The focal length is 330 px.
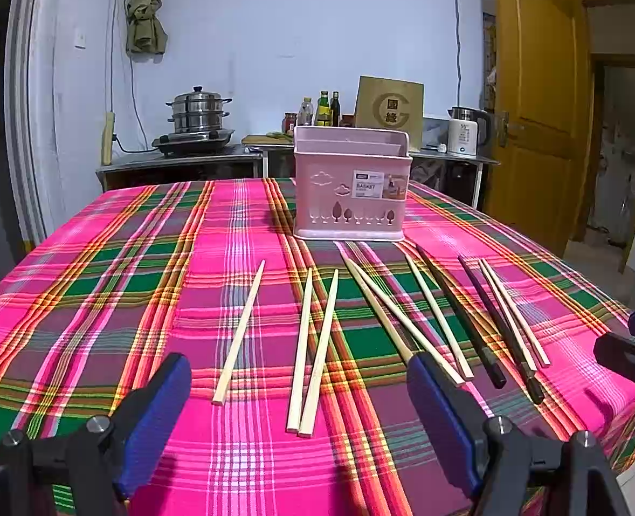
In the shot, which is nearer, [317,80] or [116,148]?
[116,148]

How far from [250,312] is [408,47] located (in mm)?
1836

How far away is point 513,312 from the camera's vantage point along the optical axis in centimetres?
27.3

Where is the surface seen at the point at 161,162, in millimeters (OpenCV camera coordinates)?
(-619, -391, 1190)

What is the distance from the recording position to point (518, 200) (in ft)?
5.082

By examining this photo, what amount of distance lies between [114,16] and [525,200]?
7.501ft

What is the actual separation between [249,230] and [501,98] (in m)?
1.549

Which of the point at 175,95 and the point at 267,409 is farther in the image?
the point at 175,95

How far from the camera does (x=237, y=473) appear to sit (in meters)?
0.135

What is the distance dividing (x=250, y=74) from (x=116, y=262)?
152.8cm

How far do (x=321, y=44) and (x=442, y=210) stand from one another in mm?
1399

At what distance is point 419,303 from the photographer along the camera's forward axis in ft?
0.940

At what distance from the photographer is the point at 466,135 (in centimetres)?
131.1

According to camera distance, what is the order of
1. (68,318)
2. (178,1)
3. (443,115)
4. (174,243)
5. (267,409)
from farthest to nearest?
(443,115), (178,1), (174,243), (68,318), (267,409)

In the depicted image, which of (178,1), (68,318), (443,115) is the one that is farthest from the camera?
(443,115)

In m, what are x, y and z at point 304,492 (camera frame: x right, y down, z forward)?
(-0.004, 0.110, 0.129)

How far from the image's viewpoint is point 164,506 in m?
0.110

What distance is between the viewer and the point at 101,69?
102.5cm

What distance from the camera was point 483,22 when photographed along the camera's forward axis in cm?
144.9

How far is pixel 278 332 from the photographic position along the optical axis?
24.2 cm

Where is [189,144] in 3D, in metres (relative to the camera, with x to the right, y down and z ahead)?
(-0.516, -0.469, 1.227)

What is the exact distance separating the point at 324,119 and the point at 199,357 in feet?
5.270
